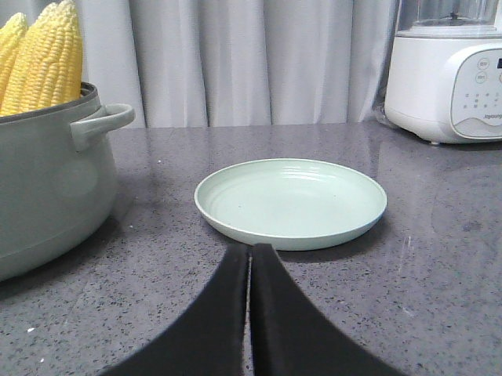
[request] Suppose the gripper extends 22 centimeters forward. Do the fingertips end up beyond the point level with the green plate seen at (x=288, y=204)? Format: JSON
[reply] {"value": false}
[request] Which horizontal direction does the green plate seen at (x=288, y=204) take toward the cob in this image, right or left? Format: JSON
[reply] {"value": "left"}
[request] Should the green plate seen at (x=288, y=204) go down or up in the frame in order to reach the cob? Format: JSON
[reply] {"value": "up"}
